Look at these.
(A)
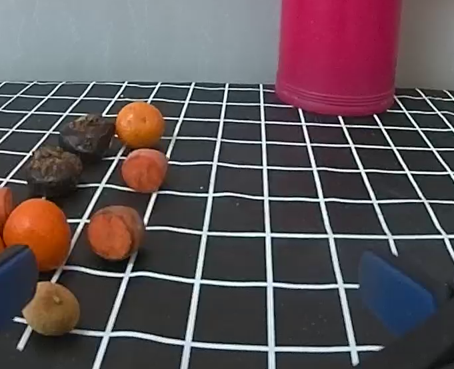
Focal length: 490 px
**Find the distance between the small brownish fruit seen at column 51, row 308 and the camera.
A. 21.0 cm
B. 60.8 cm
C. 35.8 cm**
A

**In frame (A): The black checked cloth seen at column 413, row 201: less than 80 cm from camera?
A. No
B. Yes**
B

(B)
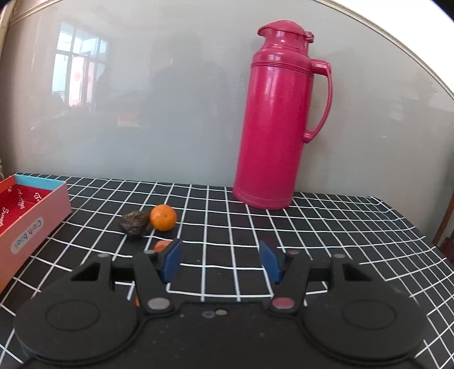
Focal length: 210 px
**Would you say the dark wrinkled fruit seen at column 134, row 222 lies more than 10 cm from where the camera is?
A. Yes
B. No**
A

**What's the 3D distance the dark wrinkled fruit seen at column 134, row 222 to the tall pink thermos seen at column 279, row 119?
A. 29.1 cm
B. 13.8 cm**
A

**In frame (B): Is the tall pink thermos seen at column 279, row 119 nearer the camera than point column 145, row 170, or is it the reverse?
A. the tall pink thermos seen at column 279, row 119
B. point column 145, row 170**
A

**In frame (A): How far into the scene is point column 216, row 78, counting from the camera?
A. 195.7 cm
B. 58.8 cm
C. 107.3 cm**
B

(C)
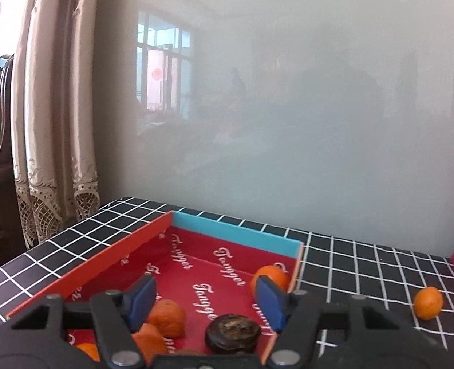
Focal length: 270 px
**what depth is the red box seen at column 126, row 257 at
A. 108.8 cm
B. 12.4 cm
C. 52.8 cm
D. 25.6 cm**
D

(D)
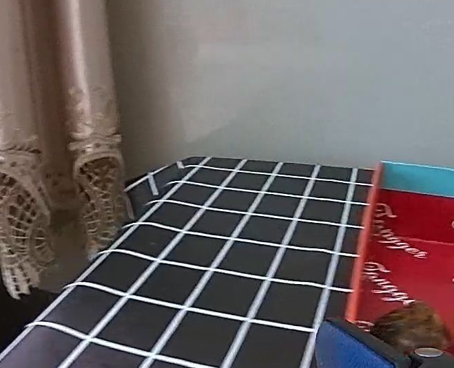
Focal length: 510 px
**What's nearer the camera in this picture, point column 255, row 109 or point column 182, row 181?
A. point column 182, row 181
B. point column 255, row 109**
A

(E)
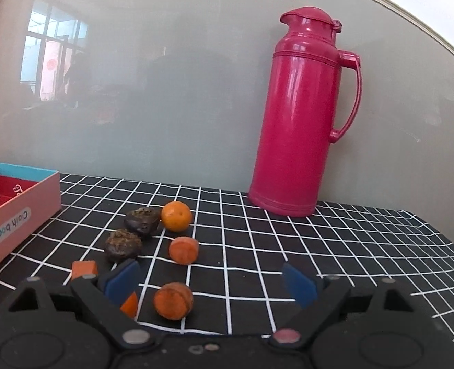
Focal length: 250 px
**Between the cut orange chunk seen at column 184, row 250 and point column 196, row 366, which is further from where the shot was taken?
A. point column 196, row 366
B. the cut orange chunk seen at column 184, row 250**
B

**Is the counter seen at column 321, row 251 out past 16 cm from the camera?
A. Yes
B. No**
A

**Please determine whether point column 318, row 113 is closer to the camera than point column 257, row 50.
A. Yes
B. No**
A

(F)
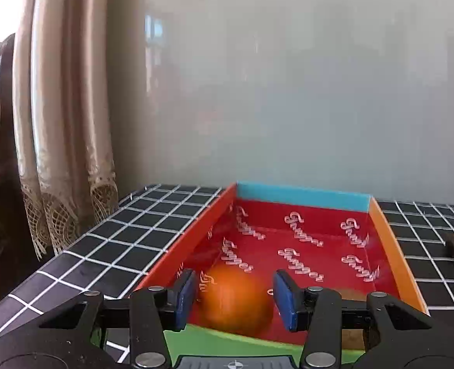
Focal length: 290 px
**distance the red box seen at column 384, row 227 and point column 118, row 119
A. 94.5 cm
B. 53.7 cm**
B

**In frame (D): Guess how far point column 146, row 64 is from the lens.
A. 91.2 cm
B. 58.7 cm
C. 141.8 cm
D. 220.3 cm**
B

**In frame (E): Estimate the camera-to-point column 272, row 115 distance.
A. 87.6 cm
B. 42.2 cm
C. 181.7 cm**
B

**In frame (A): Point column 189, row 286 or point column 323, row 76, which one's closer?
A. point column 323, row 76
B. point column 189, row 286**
B

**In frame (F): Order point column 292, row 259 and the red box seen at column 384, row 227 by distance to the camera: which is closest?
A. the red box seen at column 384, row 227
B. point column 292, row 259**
A

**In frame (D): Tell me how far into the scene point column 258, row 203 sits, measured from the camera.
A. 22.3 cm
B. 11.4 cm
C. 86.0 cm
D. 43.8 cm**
D

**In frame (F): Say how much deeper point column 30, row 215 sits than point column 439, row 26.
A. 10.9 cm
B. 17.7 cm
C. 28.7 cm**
A

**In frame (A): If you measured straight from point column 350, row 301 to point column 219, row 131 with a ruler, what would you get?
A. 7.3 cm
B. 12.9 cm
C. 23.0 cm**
C

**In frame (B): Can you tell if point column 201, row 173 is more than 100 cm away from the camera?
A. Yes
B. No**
B

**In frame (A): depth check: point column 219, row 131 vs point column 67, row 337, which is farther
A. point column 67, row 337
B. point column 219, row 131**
B

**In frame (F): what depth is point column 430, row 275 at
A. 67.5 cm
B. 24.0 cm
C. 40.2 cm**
B

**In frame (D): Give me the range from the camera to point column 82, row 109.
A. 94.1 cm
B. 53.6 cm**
B

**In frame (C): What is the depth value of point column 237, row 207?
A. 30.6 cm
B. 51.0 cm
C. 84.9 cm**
B

